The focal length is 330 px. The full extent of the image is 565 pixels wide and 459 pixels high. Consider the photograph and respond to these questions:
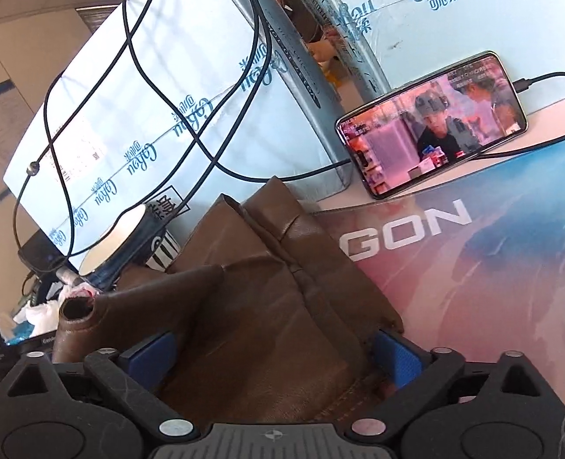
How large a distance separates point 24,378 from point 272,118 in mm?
259

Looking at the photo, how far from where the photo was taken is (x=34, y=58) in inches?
67.35

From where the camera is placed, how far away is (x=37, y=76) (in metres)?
1.718

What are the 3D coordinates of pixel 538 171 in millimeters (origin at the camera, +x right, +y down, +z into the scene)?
(176, -43, 171)

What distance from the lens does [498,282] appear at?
13.6 cm

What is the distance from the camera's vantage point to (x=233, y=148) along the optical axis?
0.298m

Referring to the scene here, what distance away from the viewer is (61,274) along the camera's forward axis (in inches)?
19.70

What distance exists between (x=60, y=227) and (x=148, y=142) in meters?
0.247

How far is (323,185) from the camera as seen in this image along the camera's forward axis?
298mm

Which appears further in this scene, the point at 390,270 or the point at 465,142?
the point at 465,142

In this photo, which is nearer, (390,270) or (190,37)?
(390,270)

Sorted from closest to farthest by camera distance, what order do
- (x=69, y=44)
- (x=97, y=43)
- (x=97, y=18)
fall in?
(x=97, y=43) < (x=69, y=44) < (x=97, y=18)

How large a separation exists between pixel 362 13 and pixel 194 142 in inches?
6.94

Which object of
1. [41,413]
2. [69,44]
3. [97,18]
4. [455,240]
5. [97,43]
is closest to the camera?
[41,413]

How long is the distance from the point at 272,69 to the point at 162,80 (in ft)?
0.345

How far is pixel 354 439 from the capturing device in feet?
0.169

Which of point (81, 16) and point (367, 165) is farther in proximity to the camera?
point (81, 16)

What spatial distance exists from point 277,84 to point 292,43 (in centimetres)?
9.6

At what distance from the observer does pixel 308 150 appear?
0.284 meters

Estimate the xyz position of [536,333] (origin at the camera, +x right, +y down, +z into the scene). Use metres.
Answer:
(0.109, 0.042, 0.103)

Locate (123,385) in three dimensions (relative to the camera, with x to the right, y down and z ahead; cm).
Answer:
(-3.8, 3.6, 6.4)

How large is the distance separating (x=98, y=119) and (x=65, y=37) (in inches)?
113.74

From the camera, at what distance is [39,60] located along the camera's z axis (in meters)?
1.756
